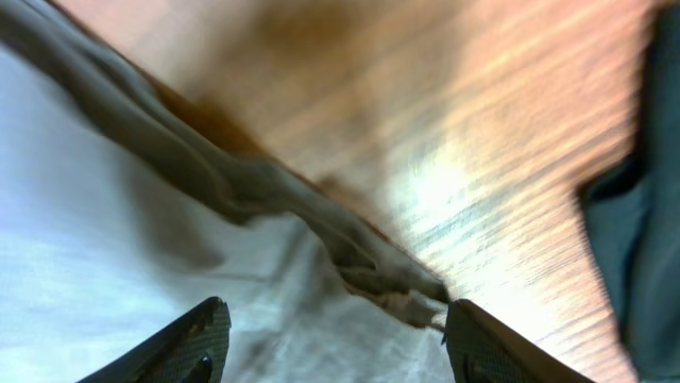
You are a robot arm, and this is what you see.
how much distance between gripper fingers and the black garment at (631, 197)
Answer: Approximately 11.4 cm
